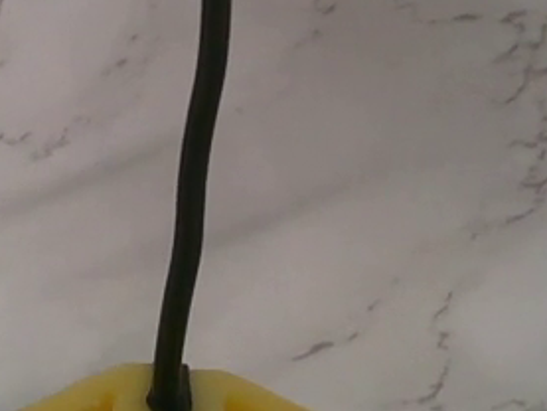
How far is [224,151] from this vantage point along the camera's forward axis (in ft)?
0.530

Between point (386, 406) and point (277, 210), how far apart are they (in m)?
0.042

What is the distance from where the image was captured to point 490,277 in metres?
0.151

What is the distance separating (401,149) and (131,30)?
0.062 metres

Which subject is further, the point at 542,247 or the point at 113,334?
the point at 113,334

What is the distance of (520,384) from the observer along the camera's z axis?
151 millimetres

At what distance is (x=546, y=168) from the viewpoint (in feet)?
0.484

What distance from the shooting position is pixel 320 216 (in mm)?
158

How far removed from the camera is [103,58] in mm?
167

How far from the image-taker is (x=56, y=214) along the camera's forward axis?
0.172 metres

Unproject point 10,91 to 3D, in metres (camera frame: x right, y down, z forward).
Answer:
(-0.061, -0.026, 0.173)

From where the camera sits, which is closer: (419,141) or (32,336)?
(419,141)

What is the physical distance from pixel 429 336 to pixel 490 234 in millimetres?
22

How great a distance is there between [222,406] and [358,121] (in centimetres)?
8.3

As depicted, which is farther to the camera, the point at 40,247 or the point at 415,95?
the point at 40,247

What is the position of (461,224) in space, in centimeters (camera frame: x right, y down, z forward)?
(3.4, 0.3, 15.2)

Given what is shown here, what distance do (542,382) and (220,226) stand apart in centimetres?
6.5

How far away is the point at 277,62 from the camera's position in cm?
15.8

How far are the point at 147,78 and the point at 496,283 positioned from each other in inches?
3.14

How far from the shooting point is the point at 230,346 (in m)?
0.164

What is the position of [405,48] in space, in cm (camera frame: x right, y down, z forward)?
(2.5, -3.0, 15.2)
